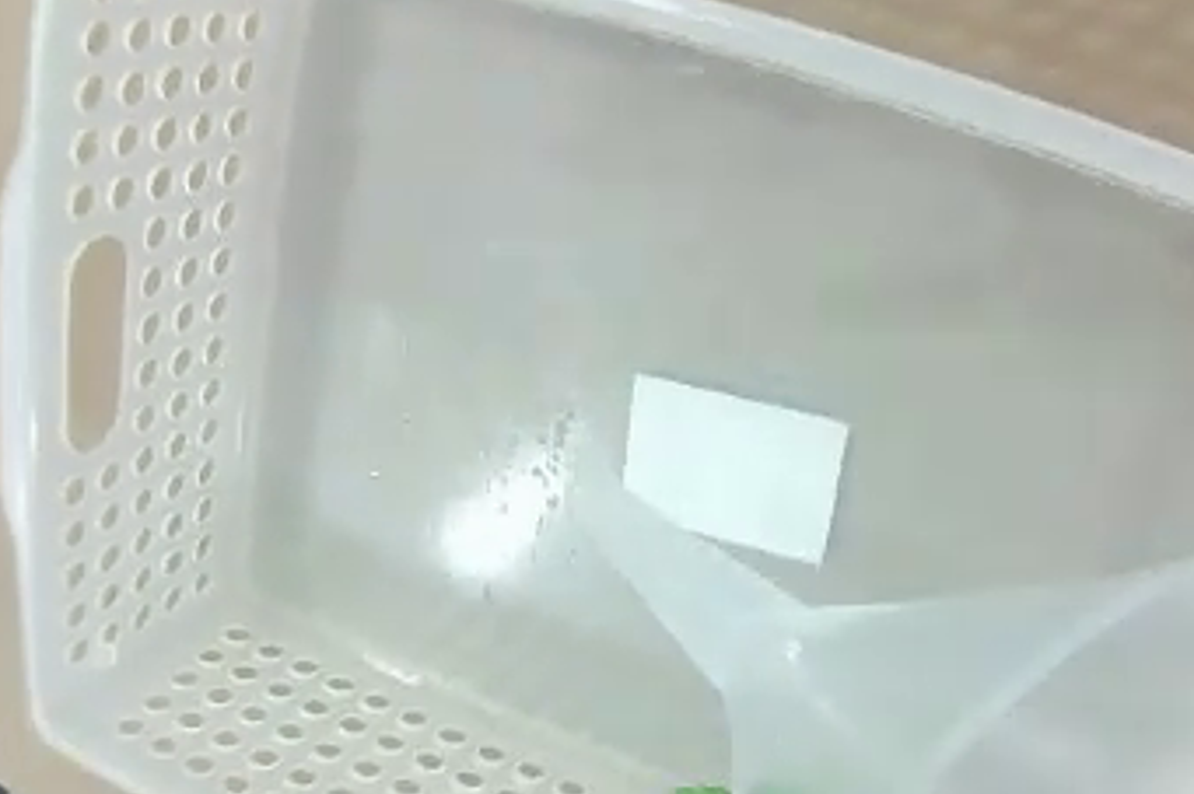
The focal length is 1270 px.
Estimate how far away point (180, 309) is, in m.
0.287
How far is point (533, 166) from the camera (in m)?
0.275
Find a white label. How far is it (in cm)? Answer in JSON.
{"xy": [733, 463], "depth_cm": 28.5}
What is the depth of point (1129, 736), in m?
0.282
